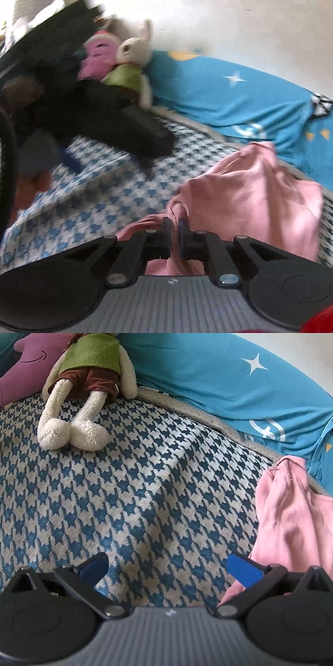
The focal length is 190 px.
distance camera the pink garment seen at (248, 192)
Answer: 19.1 centimetres
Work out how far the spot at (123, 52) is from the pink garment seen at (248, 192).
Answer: 44.5 centimetres
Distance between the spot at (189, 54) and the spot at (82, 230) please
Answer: 45.5 centimetres
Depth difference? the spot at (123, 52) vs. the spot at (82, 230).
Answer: 24.6 centimetres
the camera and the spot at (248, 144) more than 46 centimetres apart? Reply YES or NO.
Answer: NO
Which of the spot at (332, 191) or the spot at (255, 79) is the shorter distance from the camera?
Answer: the spot at (332, 191)
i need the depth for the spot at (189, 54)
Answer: 42.8 centimetres
